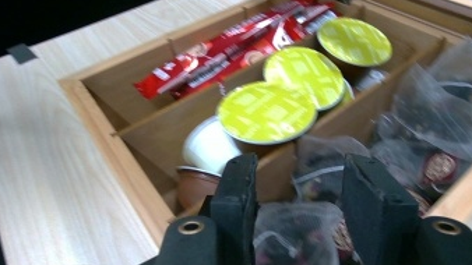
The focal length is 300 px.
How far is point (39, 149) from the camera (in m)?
0.27
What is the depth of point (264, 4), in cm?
25.8
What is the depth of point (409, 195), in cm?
7.3
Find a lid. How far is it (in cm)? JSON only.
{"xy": [266, 112], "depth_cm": 15.9}
